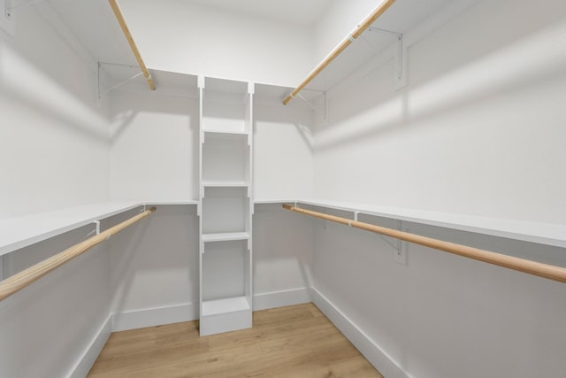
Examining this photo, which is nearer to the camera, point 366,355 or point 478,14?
point 478,14

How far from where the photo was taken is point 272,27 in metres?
2.33

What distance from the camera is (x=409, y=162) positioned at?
1342mm

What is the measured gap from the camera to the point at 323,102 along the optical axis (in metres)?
2.27

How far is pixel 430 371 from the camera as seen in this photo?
121 cm

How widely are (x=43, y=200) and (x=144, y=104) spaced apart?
1.15 m

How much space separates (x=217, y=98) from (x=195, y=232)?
118 cm

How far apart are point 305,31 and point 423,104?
67.1 inches

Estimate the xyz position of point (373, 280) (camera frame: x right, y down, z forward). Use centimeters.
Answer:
(59, 60, 162)

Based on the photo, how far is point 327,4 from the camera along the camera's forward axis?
2139 mm

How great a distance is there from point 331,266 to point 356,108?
1316mm

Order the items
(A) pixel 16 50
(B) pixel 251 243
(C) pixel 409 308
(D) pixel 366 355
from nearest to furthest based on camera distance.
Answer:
1. (A) pixel 16 50
2. (C) pixel 409 308
3. (D) pixel 366 355
4. (B) pixel 251 243

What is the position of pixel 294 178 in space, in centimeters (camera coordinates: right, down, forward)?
(11, -10, 242)

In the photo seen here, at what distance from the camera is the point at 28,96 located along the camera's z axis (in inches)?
41.2

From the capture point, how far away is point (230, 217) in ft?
7.24

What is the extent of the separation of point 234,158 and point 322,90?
3.22ft

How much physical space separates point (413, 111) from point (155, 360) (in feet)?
7.23

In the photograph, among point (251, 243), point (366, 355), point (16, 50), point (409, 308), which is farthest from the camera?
point (251, 243)

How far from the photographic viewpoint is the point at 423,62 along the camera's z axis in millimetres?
1267

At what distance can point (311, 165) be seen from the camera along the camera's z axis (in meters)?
2.48

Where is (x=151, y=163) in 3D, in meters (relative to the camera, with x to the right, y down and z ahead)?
(-1.08, -0.21, 2.03)

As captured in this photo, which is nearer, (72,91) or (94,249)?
(72,91)

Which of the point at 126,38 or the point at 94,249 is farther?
the point at 94,249
